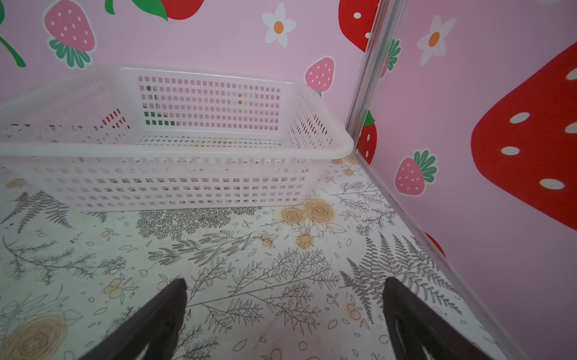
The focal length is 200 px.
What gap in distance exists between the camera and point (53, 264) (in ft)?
0.63

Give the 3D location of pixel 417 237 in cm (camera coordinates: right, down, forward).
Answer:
(17.6, 7.8, 27.0)

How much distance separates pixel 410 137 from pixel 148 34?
494 mm

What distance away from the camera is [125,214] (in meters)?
0.24

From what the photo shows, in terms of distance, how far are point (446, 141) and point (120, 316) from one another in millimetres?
423

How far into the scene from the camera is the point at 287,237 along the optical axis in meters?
0.24

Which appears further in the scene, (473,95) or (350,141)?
(473,95)

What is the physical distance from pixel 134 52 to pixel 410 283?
539 millimetres

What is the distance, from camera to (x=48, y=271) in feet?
0.61

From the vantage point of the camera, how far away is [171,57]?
38.0 cm

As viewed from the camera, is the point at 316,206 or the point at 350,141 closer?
the point at 350,141

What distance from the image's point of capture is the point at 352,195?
0.32 metres

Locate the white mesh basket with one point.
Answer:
(175, 184)

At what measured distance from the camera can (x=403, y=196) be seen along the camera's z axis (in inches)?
14.87

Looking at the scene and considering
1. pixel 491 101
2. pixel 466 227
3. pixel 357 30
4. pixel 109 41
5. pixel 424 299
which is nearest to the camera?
pixel 424 299

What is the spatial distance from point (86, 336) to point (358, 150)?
0.53 metres

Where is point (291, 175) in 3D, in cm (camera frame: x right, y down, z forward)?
(0.6, 0.0, 22.6)

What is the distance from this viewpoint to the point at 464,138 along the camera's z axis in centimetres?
27.0
